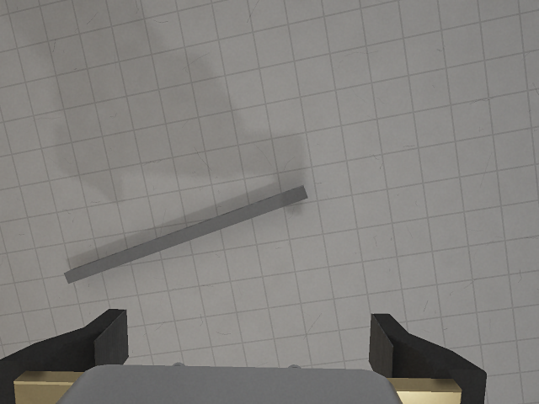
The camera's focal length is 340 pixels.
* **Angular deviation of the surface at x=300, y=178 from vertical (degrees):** 90
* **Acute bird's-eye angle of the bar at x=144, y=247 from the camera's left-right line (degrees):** 20
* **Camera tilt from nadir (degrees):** 8
